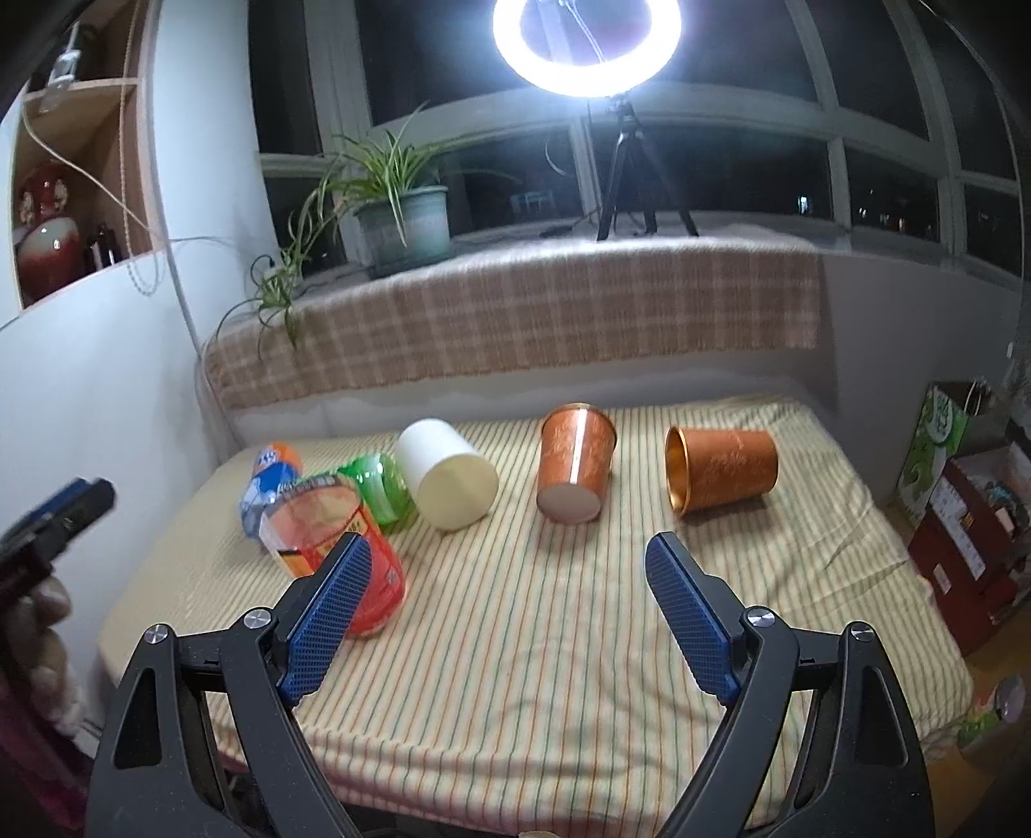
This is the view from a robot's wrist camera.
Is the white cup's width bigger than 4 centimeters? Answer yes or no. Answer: yes
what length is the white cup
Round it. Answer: 11 centimeters
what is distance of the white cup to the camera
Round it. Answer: 32 centimeters
